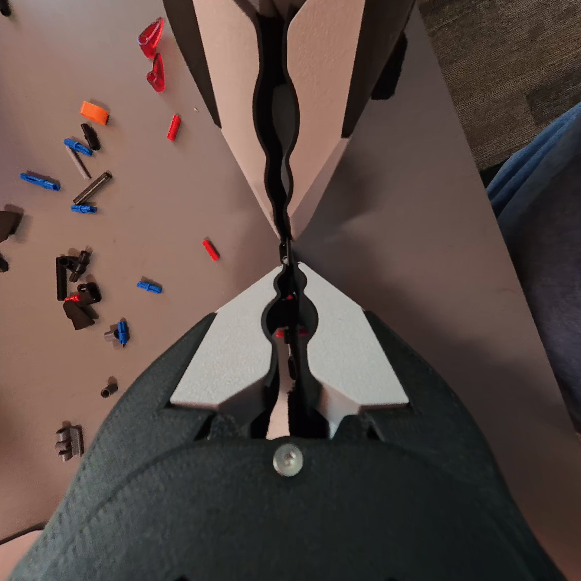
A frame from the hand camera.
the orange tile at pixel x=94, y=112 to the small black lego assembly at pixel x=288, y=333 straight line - 19.1 cm
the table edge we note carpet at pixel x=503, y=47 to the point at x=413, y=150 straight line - 151.4 cm
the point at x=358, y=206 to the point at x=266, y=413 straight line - 16.4 cm
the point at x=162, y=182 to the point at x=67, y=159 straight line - 6.8 cm
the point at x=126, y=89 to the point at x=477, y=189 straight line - 24.5 cm
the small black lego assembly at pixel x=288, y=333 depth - 14.8 cm
